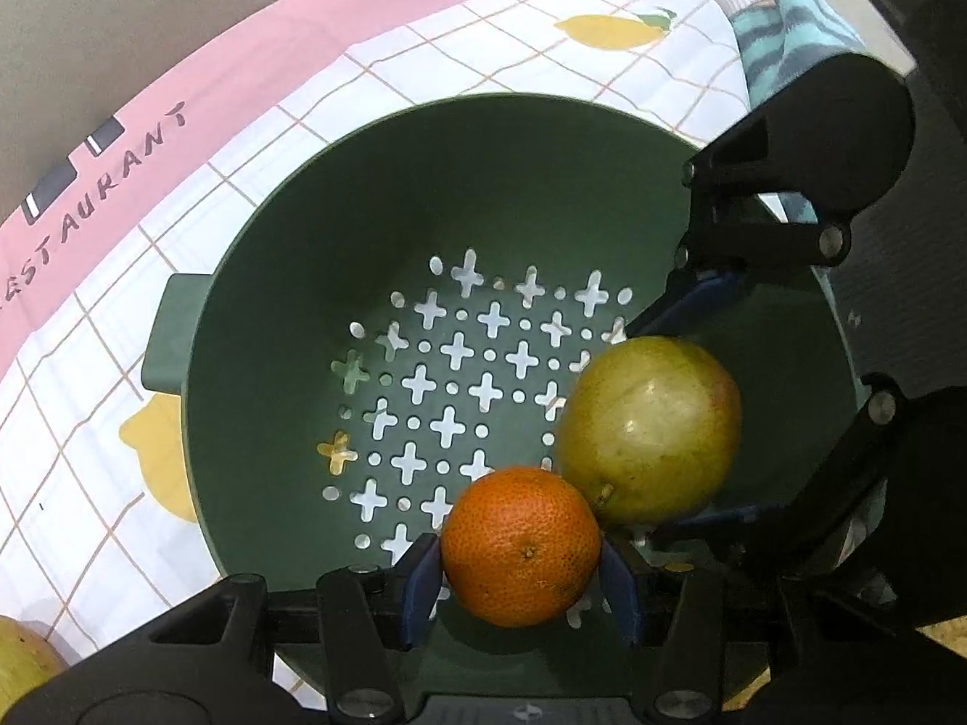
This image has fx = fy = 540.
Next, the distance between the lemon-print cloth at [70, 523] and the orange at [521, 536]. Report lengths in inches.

7.8 inches

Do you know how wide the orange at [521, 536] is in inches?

1.7 inches

